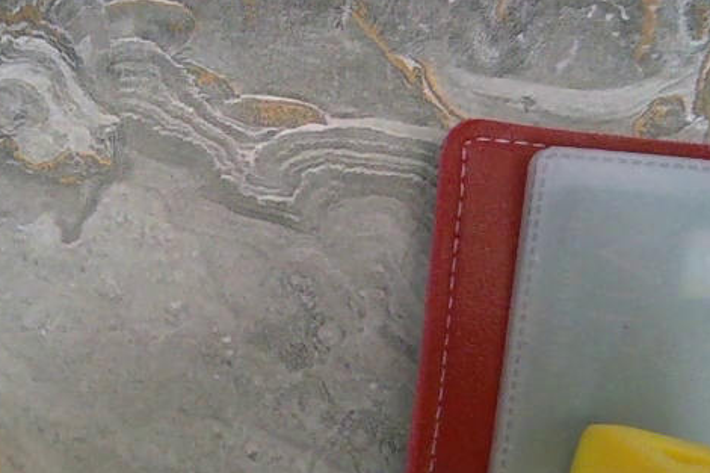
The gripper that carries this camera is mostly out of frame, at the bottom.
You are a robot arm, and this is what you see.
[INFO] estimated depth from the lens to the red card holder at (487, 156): 0.097 m.
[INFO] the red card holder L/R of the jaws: Right.
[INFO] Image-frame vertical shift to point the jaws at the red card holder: Up.
